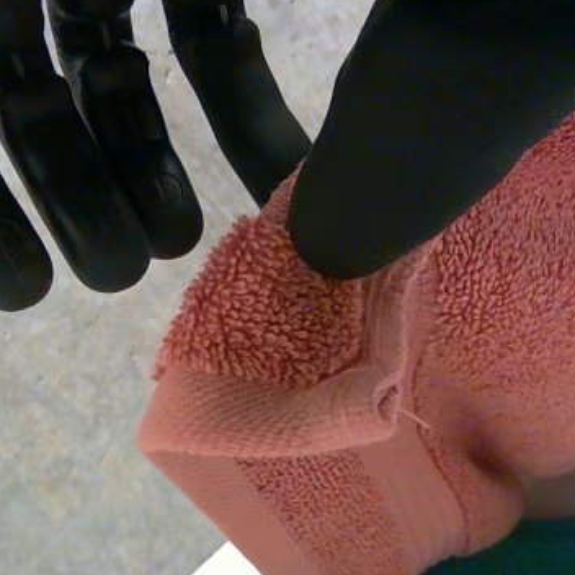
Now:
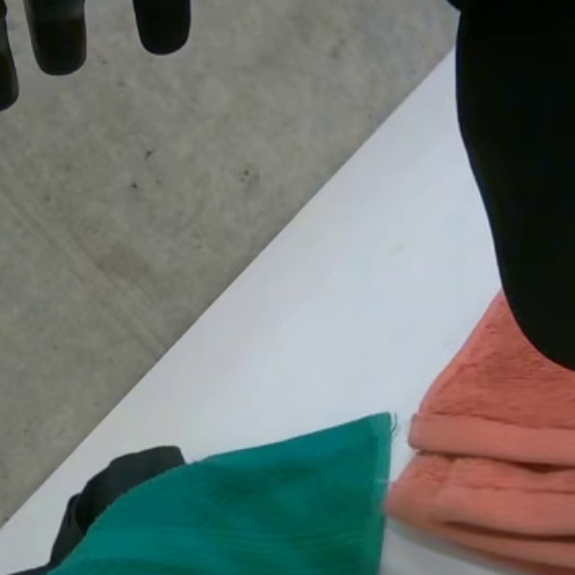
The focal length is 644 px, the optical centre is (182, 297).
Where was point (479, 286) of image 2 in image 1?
out of view
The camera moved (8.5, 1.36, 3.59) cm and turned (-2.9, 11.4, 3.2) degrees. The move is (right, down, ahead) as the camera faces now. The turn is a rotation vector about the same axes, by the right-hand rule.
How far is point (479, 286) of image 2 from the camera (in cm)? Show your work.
Same point in image 1: out of view, so can't triangulate
Depth by eye ≈ 36.7 cm
